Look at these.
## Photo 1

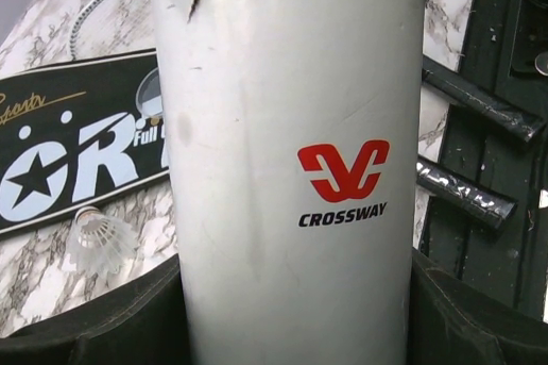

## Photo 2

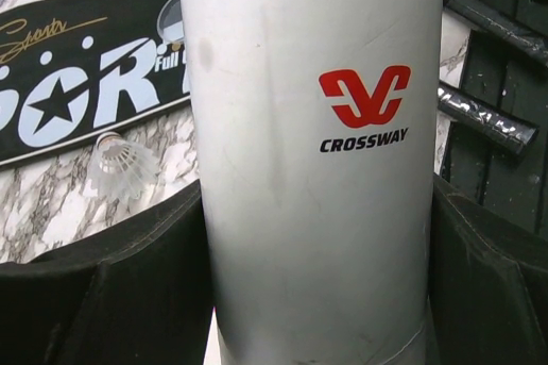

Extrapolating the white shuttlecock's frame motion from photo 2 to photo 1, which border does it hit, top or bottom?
Bottom
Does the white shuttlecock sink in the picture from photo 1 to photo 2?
No
